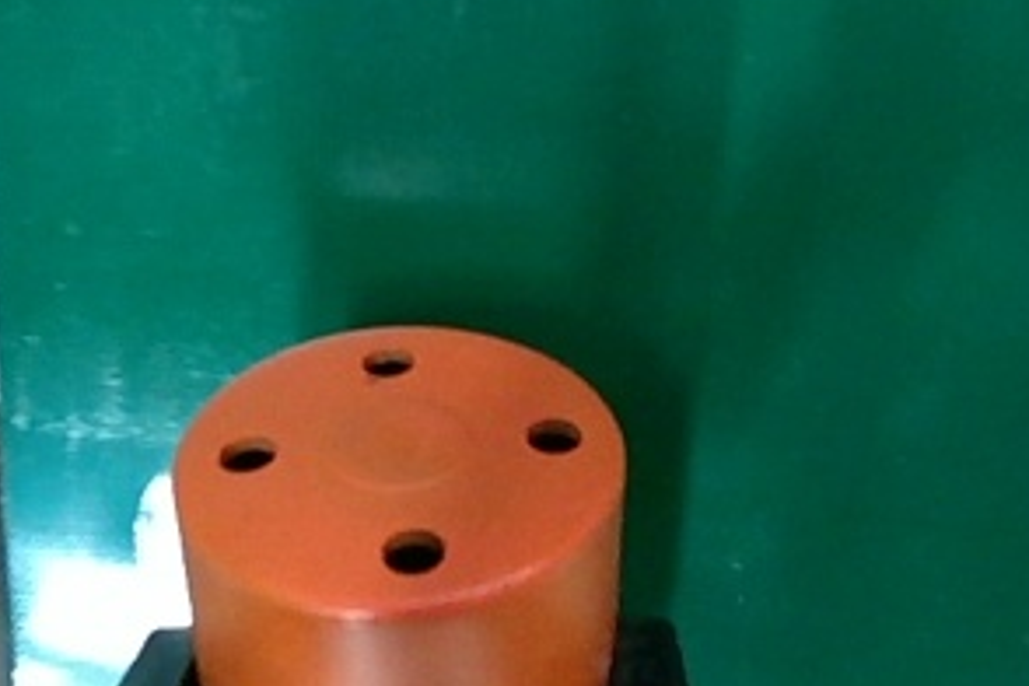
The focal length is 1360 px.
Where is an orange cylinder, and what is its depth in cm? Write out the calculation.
Position in the image: (397, 498)
Endpoints: (201, 668), (607, 668)
Size in the image = 607 − 201 = 406 px
Actual size ≈ 4.0 cm
Depth = focal length × actual size ÷ size in the image = 1360 × 4.0 ÷ 406 = 13.4 cm
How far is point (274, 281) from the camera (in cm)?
17.7
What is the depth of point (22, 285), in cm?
18.0
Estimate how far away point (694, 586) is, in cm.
18.8
